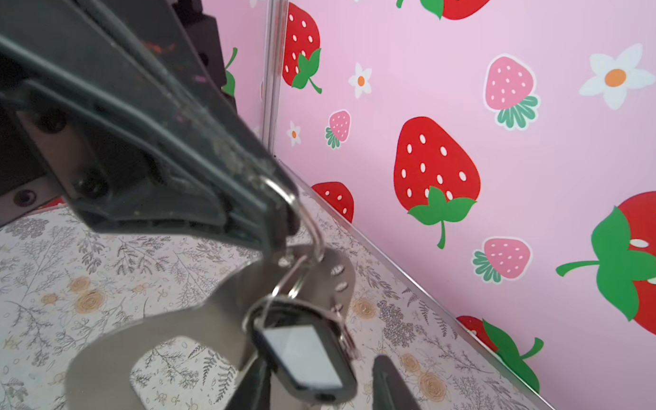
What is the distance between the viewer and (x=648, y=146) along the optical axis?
36.3cm

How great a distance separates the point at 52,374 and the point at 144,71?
0.50 m

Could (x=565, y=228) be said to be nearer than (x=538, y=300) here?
Yes

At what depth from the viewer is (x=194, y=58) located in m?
0.08

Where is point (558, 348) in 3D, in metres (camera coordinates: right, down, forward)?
(0.343, 0.199, 0.489)

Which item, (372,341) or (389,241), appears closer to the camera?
(372,341)

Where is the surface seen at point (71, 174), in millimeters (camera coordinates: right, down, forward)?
(-75, -8, 91)

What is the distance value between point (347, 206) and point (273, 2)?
0.48 meters

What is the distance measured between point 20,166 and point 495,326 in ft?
2.07

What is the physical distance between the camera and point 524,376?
53.7 cm

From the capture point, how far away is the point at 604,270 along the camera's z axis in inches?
16.60

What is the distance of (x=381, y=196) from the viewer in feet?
2.22

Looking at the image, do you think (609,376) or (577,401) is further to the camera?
(577,401)

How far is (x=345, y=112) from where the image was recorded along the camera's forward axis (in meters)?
0.70

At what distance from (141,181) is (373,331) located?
49.8 cm

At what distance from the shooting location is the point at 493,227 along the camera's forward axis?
1.699 feet

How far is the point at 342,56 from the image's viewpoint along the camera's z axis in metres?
0.66
